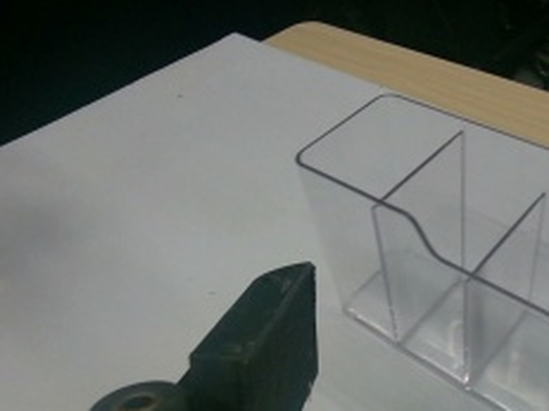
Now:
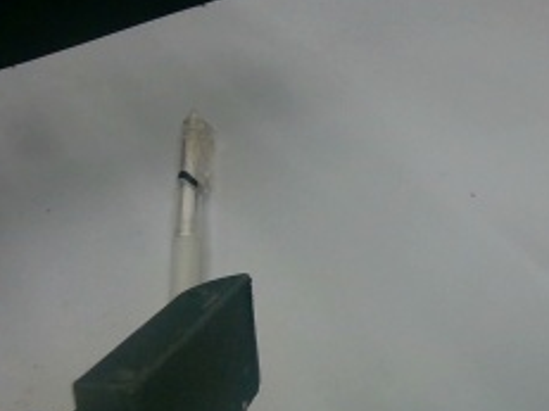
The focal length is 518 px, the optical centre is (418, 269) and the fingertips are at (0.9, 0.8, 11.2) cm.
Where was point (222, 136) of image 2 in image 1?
[0, 278]
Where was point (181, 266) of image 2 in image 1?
out of view
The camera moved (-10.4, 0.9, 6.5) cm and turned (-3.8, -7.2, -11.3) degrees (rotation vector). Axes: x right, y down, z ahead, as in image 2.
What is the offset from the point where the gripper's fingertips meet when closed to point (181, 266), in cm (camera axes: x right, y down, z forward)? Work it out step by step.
Same point in image 1: out of view, so can't triangulate
Depth by eye: about 21.7 cm
Right of the camera = (x - centre x) * depth / focal length = (181 - 418) * 21.7 / 518 = -9.9 cm
Down from the camera = (y - centre y) * depth / focal length = (266 - 269) * 21.7 / 518 = -0.1 cm
From the fingertips = (right, down, depth) - fingertips = (-9.9, -0.1, 21.7) - (0.9, 0.8, 11.2) = (-10.8, -0.9, 10.5) cm
Between the fingers? no
